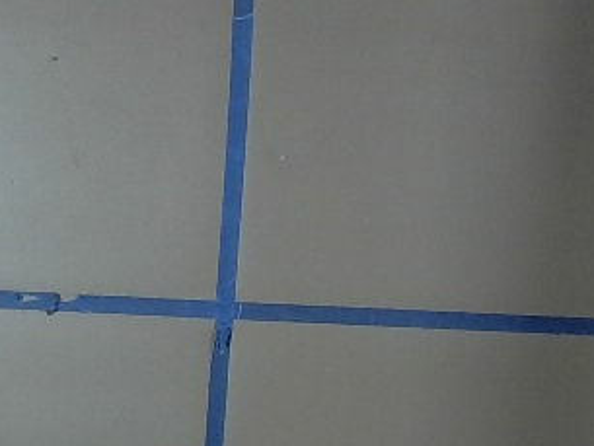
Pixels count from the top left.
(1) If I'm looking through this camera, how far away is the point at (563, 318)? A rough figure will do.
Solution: 20 in
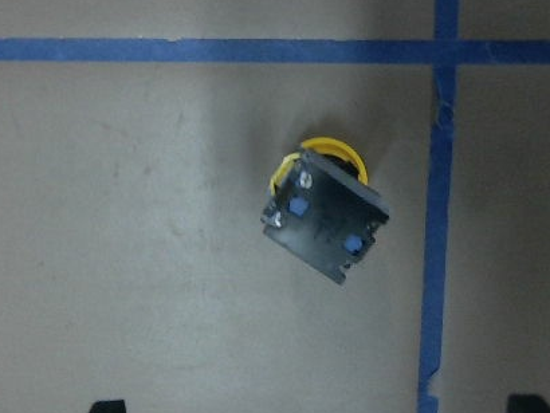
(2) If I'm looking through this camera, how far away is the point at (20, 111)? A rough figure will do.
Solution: 10 in
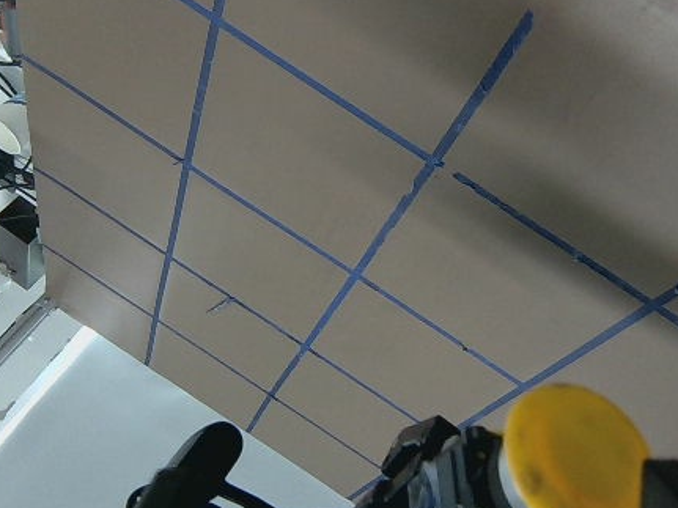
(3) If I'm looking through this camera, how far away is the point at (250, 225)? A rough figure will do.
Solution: 35 in
